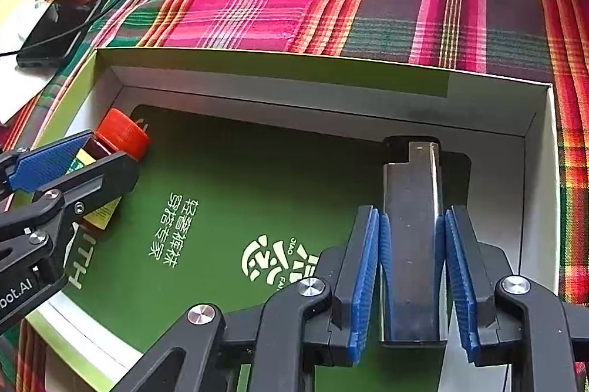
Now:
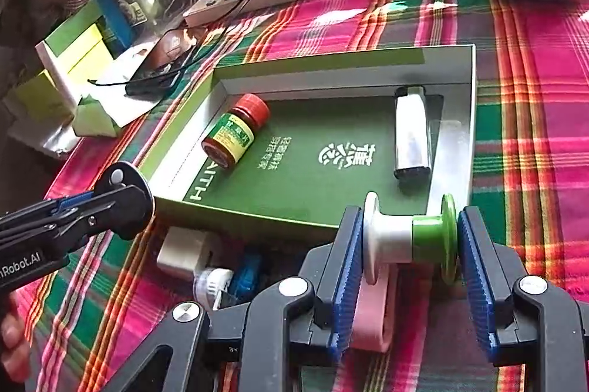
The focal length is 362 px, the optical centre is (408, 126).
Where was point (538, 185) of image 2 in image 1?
out of view
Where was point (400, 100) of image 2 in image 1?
[394, 169]
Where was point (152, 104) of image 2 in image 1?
[45, 82]
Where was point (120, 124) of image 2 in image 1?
[3, 119]
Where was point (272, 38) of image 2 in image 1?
out of view
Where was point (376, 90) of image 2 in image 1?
[352, 125]
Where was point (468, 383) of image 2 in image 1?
out of view
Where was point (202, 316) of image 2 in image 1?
on the gripper
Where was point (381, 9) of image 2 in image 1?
out of view
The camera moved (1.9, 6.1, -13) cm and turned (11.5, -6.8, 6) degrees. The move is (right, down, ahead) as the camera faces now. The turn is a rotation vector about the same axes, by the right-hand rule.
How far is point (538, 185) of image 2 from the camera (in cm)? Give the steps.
Same point in image 1: out of view, so can't triangulate
Depth ~ 20.0 cm
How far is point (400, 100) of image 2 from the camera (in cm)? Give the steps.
Same point in image 1: (394, 169)
Lens distortion: small
With the camera's turn undone = (394, 169) rotated by (-11.5, 6.8, -6) degrees = (446, 245)
Parallax in y = 245 - 100 = 145 px
Pixels from centre = 245 - 126 = 119 px
Depth = (focal length * move down - pixels from centre * move ahead) / parallax = (362 * 6.1 - 119 * (-13)) / 145 = (2208.2 - (-1547)) / 145 = 3755.2 / 145 = 25.9 cm
